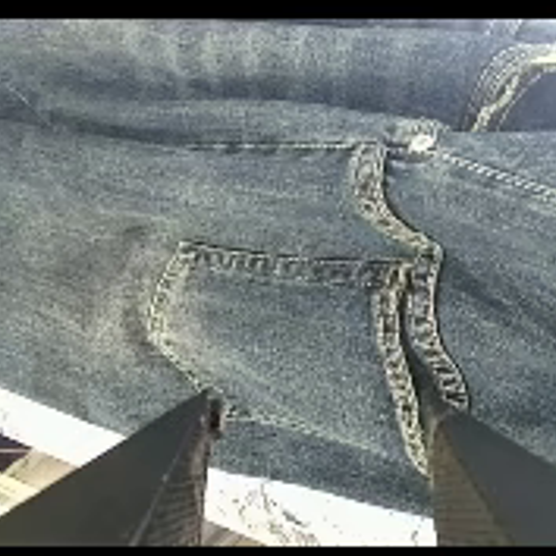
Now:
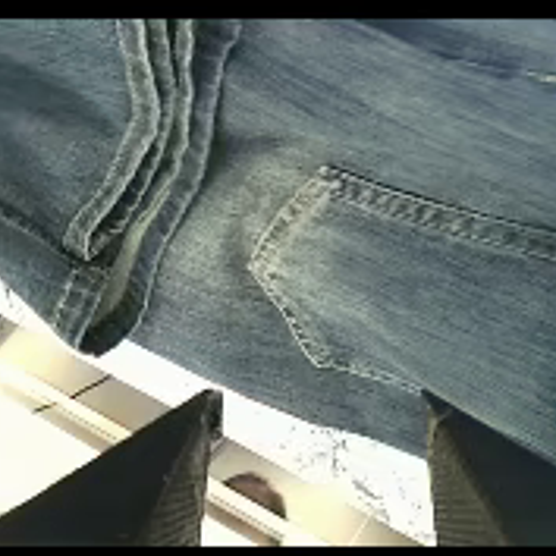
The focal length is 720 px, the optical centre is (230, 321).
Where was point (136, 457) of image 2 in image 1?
on the gripper
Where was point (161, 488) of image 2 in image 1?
on the gripper
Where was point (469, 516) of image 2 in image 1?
on the gripper
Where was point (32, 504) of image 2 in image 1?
on the gripper
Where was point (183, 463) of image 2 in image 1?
on the gripper
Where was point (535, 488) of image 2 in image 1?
on the gripper
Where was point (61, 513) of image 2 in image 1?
on the gripper
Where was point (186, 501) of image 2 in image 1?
on the gripper
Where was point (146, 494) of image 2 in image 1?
on the gripper
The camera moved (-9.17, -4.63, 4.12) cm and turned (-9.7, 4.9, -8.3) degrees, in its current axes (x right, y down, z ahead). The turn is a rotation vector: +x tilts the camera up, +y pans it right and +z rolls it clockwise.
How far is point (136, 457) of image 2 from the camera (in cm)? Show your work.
Match in image 1: it moves with the camera, so can't triangulate
Estimated depth ≈ 12.8 cm
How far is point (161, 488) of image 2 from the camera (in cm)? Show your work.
Match in image 1: it moves with the camera, so can't triangulate
Estimated depth ≈ 12.2 cm
